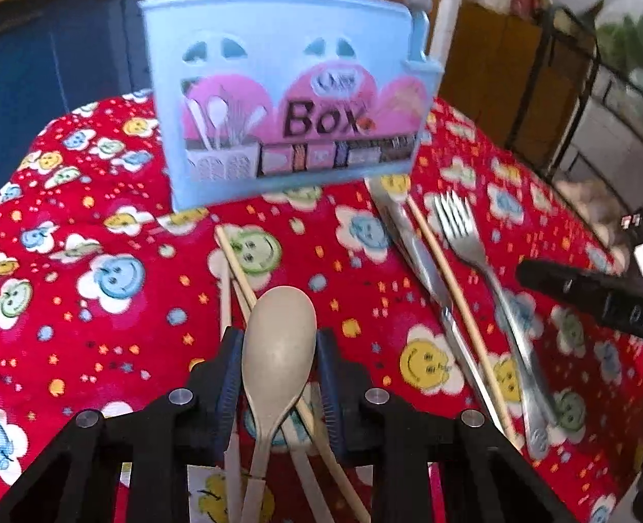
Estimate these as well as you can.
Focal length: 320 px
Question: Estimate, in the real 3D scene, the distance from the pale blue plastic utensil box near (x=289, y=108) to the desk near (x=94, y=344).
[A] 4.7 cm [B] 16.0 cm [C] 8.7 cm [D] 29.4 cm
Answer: B

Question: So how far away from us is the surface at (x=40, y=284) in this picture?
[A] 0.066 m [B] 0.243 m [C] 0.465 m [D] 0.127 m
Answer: D

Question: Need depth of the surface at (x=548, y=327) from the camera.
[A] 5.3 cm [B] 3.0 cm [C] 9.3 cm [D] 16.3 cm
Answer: D

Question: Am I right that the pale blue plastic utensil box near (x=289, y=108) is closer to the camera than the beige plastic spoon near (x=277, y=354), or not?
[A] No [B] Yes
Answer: A

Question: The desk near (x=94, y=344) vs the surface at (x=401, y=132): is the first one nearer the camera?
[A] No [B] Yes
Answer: B

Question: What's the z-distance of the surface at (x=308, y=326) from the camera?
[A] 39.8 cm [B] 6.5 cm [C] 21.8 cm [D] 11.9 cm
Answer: D

